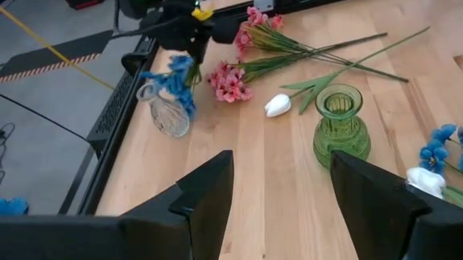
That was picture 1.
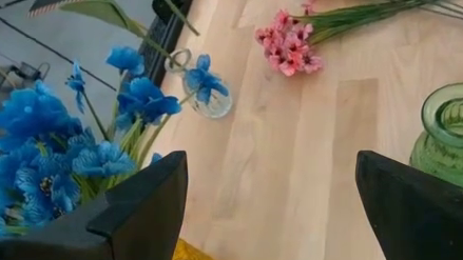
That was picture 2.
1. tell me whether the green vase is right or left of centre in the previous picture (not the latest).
right
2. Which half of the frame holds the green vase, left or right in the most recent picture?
right
